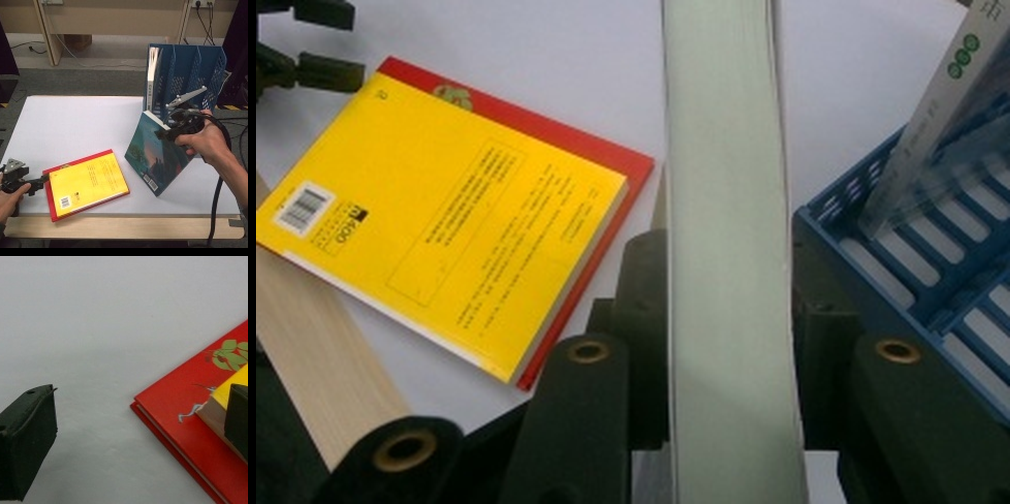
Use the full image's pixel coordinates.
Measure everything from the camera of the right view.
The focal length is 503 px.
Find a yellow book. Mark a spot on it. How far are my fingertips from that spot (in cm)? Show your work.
Where the fingertips would meet: pixel (705, 265), depth ≈ 11.2 cm
Yellow book: pixel (436, 220), depth ≈ 32.7 cm
Ahead = object depth − fingertip depth = 32.7 − 11.2 = 21.5 cm
Right of the fingertips ≈ -15.8 cm
Down from the fingertips ≈ -1.6 cm
Distance = √(ahead² + right² + down²) = √(21.5² + (-15.8)² + (-1.6)²) = 26.7 cm
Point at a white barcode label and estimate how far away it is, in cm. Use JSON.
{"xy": [305, 207], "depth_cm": 33.6}
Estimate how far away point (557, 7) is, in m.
0.429
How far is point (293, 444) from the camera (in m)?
0.400
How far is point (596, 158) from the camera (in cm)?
35.8
